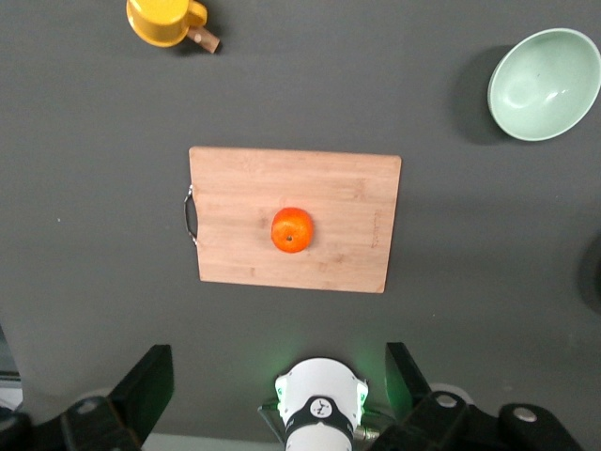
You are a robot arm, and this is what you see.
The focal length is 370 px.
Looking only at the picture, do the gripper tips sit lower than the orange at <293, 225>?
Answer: Yes
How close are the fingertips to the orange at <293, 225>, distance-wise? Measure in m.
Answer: About 0.391 metres
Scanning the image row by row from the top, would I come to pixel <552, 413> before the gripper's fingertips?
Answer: No
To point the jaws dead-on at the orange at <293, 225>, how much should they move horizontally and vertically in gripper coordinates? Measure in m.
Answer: 0.005 metres left, 0.035 metres up
